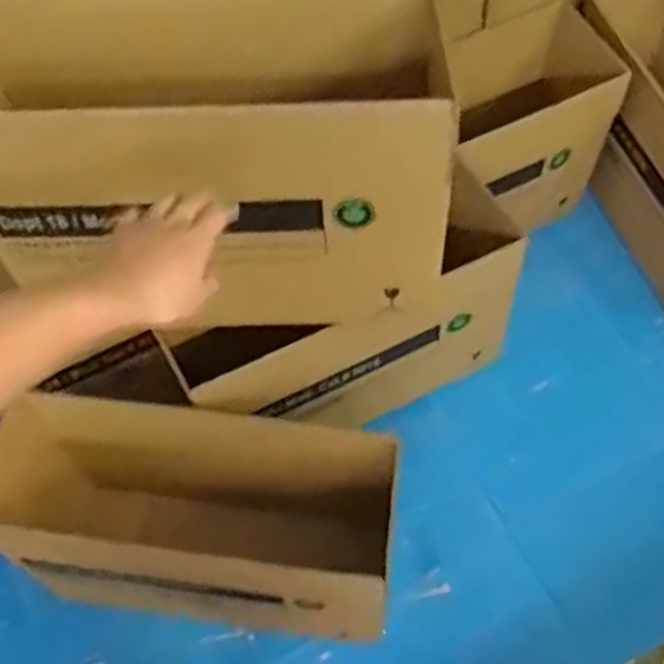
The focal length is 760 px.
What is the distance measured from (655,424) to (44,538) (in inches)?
42.63

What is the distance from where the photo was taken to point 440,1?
127.2 centimetres

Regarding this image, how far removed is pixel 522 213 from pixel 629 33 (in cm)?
37.3

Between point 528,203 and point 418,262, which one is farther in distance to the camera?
point 528,203

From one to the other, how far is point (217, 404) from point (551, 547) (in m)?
0.640

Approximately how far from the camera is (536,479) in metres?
1.338

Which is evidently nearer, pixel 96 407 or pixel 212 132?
pixel 212 132

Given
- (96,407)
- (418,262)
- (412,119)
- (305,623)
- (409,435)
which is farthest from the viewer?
(409,435)

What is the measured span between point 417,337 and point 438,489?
0.297m

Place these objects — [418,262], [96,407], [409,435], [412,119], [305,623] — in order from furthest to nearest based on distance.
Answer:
[409,435], [305,623], [96,407], [418,262], [412,119]

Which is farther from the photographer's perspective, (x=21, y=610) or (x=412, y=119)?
(x=21, y=610)

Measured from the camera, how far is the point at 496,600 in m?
1.245

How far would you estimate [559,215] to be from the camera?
1589mm

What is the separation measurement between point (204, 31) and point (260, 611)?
879mm

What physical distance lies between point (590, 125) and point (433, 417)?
58.8 cm

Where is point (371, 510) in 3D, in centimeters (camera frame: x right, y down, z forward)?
(6.7, 30.1, 124.5)

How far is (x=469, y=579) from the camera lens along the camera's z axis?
49.68 inches

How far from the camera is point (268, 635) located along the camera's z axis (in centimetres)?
123.2

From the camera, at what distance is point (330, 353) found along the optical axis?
1113 millimetres

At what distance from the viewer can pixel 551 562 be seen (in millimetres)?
1275

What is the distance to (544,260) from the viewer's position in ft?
5.093

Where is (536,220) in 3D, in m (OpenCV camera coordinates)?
(0.420, -0.224, 1.568)

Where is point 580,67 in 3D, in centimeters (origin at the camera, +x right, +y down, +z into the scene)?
(48.2, -50.5, 151.3)
